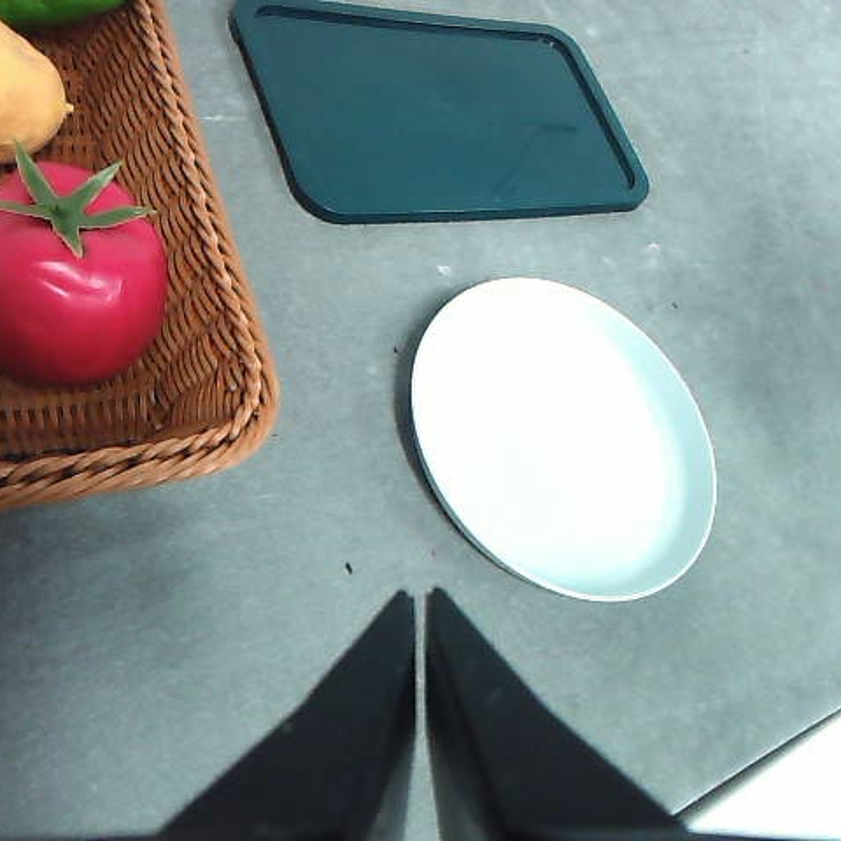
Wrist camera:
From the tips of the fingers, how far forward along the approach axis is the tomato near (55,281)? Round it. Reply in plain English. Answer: In the pointing direction, the distance still to close between the jaws and the tomato near (55,281) is 16 cm.
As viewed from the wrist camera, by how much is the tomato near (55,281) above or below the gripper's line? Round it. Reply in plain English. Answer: The gripper's vertical error to the tomato near (55,281), expressed in its own frame, is 2 cm up.
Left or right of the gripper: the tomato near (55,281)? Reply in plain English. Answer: Relative to the end effector, the tomato near (55,281) falls on the left.
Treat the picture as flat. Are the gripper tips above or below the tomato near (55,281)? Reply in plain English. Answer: The gripper tips appear below the tomato near (55,281) in the picture.
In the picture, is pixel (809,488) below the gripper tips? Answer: No.
